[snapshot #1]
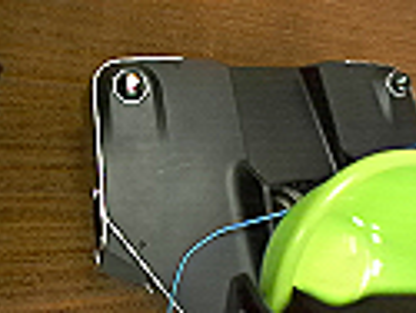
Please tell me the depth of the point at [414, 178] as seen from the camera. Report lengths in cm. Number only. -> 12.4
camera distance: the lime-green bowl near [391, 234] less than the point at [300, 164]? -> Yes.
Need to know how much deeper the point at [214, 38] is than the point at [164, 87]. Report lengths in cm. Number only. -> 36.1
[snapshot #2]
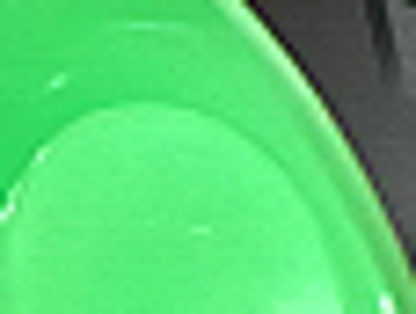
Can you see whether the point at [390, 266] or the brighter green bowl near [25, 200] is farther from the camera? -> brighter green bowl near [25, 200]
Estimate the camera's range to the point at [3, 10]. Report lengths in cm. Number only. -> 17.0
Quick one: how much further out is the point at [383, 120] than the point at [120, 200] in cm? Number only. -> 28.6
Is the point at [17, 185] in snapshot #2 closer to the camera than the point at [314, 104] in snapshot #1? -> Yes.
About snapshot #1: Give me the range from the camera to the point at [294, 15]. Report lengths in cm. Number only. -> 93.4
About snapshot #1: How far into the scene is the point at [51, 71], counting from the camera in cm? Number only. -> 71.2
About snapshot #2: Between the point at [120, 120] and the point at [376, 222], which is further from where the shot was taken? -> point at [120, 120]
